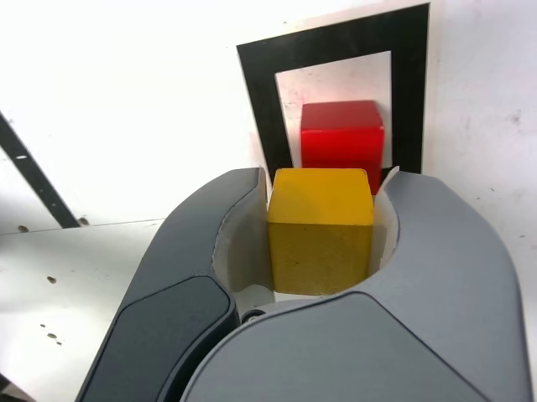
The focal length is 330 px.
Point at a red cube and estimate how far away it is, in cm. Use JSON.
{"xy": [342, 145], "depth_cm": 16.0}
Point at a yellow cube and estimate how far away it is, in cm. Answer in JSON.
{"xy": [320, 231], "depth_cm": 11.7}
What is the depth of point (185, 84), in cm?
19.3
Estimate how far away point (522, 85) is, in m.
0.171
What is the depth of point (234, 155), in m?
0.217
